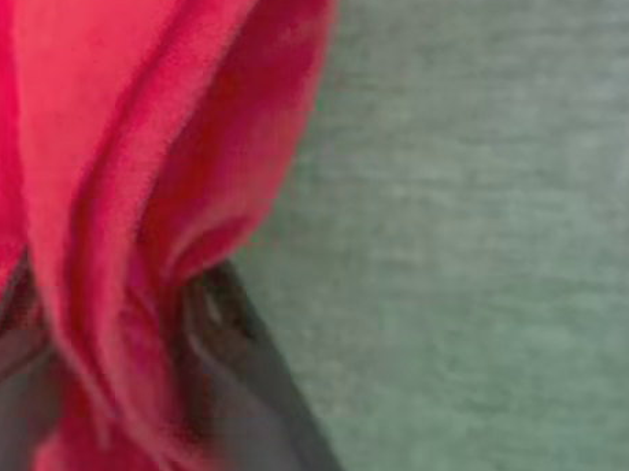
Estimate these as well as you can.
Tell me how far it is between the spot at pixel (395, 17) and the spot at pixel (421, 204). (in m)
0.023
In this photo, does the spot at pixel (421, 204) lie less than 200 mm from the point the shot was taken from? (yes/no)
yes
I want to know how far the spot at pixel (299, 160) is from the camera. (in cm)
8.8
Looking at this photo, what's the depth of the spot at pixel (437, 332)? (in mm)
97
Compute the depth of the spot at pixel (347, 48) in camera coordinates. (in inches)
3.3
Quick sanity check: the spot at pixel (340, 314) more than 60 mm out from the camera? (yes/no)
yes
